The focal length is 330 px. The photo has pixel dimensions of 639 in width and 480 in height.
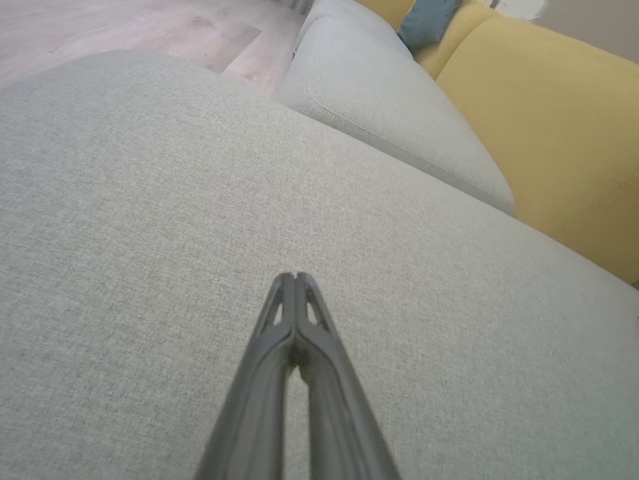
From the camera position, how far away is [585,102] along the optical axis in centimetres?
76.9

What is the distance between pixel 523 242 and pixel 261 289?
0.39 meters

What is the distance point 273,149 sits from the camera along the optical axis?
32.2 centimetres

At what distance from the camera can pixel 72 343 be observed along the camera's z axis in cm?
13.8

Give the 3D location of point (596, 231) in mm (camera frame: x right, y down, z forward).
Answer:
(569, -17, 696)

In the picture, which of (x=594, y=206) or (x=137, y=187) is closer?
(x=137, y=187)

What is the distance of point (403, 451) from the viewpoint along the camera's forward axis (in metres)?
0.18

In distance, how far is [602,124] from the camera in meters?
0.71

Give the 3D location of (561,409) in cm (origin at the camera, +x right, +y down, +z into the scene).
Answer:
(18.9, 13.2, 25.5)

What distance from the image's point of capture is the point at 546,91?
0.89 meters

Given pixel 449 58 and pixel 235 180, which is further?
pixel 449 58

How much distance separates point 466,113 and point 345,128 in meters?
0.77

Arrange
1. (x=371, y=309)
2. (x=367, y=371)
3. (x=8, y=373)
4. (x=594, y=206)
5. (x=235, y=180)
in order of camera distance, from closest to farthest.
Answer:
1. (x=8, y=373)
2. (x=367, y=371)
3. (x=371, y=309)
4. (x=235, y=180)
5. (x=594, y=206)

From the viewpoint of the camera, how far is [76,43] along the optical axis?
1019mm

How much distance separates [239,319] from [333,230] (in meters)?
0.12

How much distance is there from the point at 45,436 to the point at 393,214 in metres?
0.30

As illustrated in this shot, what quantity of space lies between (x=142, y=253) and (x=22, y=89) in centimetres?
20.4

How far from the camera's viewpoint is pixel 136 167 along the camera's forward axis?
0.22m

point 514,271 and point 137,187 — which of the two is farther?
point 514,271

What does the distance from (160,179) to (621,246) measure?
89.4 cm

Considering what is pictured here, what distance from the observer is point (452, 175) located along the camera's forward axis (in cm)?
69.2

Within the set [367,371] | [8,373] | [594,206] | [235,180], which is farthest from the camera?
[594,206]

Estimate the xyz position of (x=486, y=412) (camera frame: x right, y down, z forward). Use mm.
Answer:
(113, 117, 221)
